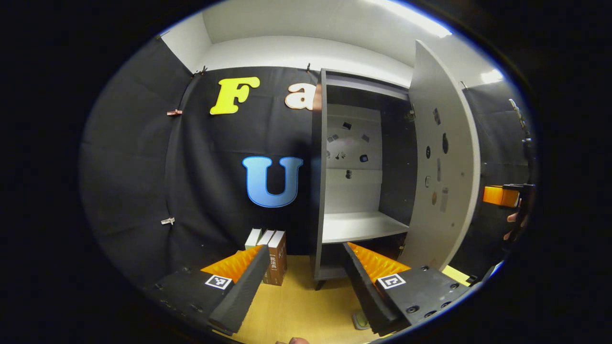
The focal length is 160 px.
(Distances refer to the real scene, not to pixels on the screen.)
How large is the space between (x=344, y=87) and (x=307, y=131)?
39.3 cm

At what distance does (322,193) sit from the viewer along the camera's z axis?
1.340 feet

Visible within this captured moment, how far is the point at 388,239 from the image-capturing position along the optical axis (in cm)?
56.2

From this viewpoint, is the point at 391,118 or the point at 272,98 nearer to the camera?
the point at 391,118

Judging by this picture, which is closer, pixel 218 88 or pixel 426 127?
pixel 426 127

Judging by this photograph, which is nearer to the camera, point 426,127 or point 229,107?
point 426,127

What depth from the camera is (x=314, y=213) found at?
0.483 m

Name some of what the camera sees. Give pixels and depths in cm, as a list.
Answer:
- bare shelf (361, 226): 53.5 cm

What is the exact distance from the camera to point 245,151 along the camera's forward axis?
76.6 cm

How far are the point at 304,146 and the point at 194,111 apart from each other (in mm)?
709

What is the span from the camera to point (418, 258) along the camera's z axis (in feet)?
1.129

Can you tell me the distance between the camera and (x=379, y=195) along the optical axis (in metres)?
0.730

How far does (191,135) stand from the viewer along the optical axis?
2.134 ft

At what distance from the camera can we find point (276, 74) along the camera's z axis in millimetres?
778

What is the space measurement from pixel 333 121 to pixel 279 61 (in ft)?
2.210

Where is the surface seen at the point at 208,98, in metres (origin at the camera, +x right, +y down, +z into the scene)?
(-0.581, -0.520, 0.676)

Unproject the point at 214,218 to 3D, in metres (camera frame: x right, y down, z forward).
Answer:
(-0.510, 0.283, 0.729)

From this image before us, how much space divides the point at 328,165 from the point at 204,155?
0.657 meters
